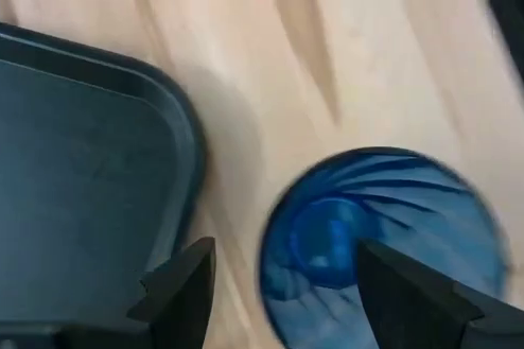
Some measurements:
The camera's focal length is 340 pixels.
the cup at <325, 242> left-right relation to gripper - right
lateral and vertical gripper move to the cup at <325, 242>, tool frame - right: 1.4 inches / down: 2.2 inches
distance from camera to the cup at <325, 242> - 9.2 inches
